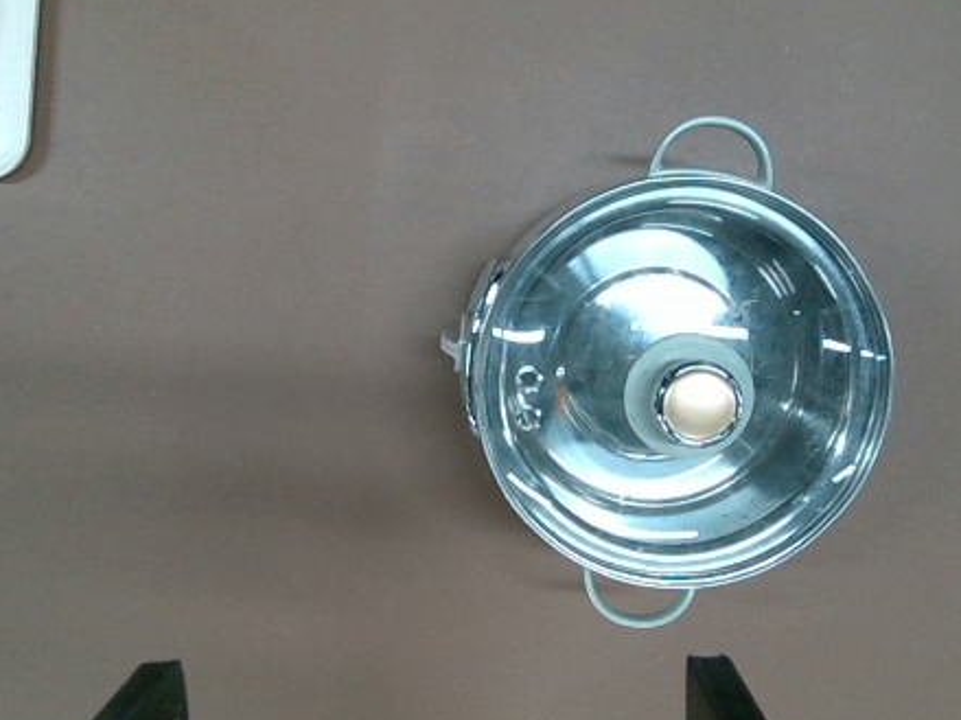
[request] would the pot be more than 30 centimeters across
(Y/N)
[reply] N
